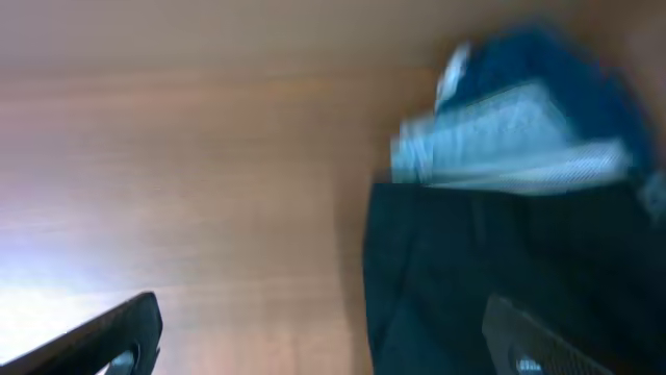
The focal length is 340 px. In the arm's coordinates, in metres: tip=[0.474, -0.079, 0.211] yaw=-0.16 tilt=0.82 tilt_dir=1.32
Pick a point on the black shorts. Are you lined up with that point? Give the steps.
Black shorts: at (500, 281)
Spot straight below the gripper: (305, 319)
Gap right in the picture ≈ 0.159 m
Gap up in the picture ≈ 0.031 m
Picture right, in the arm's axes = (cos(yaw), sin(yaw)) = (cos(-0.16), sin(-0.16)) = (0.987, -0.159)
Picture up, in the arm's axes = (-sin(yaw), cos(yaw)) = (0.159, 0.987)
Move = gap right × picture right + gap up × picture up = 0.159 × (0.987, -0.159) + 0.031 × (0.159, 0.987) = (0.162, 0.005) m
Target = tip + move = (0.474, -0.079) + (0.162, 0.005) = (0.636, -0.074) m
Distance to move = √(0.162² + 0.005²) = 0.162 m
Lined up (within 0.02 m)? 0.162 ≥ 0.02, so no
